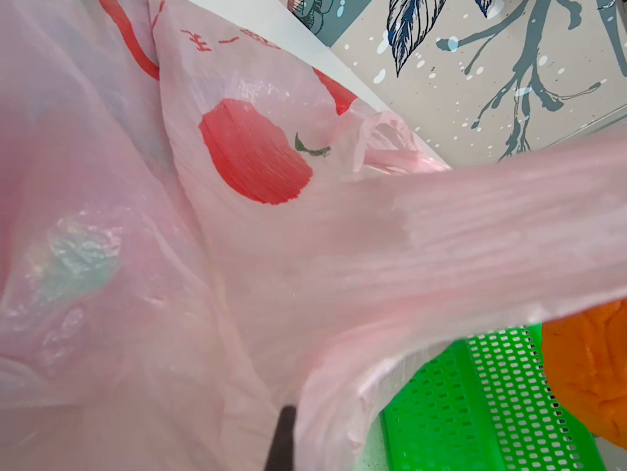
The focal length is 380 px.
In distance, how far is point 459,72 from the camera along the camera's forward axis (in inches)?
27.91

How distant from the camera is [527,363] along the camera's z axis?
0.46 m

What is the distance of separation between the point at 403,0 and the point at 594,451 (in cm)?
59.2

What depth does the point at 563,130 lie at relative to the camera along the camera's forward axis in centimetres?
85.6

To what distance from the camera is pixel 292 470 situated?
7.5 cm

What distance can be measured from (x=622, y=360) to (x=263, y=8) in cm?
50.2

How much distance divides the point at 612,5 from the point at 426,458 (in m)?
0.74

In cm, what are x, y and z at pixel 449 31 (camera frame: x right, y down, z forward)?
(23.2, -32.9, 63.8)

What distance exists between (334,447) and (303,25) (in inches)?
23.57

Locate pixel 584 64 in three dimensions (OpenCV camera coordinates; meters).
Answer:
(0.513, -0.307, 0.721)

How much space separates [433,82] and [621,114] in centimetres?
44.3

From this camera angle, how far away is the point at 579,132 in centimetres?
86.2

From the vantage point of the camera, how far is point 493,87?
74.4 centimetres

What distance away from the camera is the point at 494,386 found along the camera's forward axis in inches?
18.60

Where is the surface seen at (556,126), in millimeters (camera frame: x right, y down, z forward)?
(534, -228, 846)

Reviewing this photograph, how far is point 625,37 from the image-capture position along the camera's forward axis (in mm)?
681

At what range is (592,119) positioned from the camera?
0.84m
